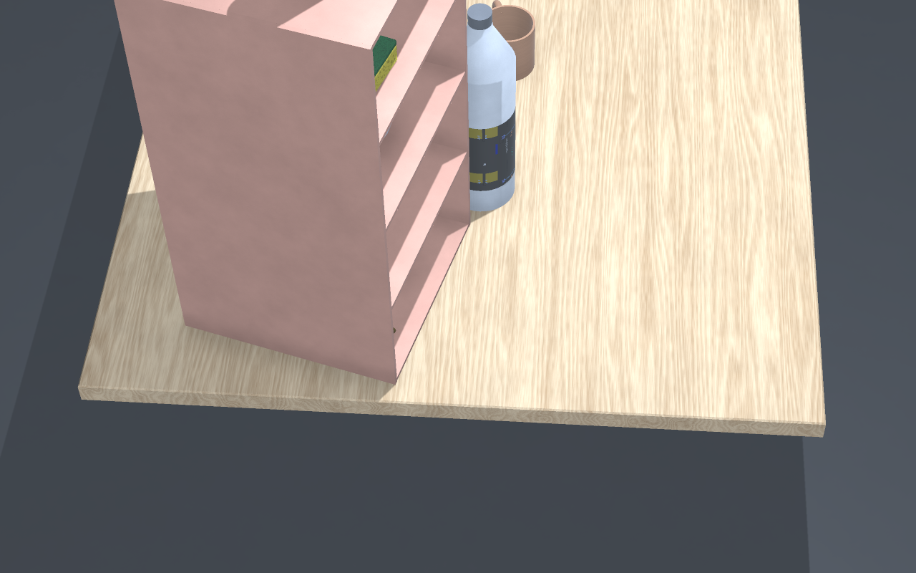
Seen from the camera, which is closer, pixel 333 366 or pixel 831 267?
pixel 333 366

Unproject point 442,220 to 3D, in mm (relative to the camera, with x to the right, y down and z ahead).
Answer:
(-20, -87, 2376)

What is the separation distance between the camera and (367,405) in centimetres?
221.0

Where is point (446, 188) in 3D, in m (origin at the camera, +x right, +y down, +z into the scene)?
(-0.014, -0.120, 2.225)

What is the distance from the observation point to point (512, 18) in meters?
2.547

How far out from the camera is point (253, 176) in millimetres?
2002

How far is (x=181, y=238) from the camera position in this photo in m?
2.140

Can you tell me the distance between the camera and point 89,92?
3.485 metres

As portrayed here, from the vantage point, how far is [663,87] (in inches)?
99.68

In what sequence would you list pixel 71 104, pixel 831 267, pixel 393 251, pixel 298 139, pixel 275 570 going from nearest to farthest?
pixel 298 139
pixel 393 251
pixel 275 570
pixel 831 267
pixel 71 104

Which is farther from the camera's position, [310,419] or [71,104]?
[71,104]

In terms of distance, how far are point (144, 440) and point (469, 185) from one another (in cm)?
92.3

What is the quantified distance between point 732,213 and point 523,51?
37.5cm

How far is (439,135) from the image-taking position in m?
2.259

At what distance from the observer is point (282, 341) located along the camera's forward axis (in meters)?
2.231

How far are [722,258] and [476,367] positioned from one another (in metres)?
0.360

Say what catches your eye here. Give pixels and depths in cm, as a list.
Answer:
- bottle [490, 112]: 225.1 cm

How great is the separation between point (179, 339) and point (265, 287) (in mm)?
174
